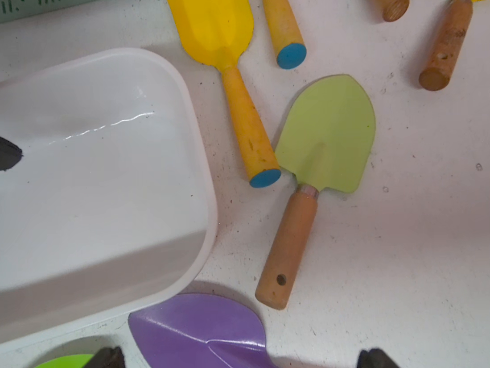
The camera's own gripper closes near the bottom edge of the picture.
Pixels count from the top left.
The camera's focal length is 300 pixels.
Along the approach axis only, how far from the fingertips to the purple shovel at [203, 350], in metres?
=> 0.092 m from the fingertips.
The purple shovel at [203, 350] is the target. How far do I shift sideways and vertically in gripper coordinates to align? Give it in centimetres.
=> It's 3.4 cm to the left and 11.2 cm down.
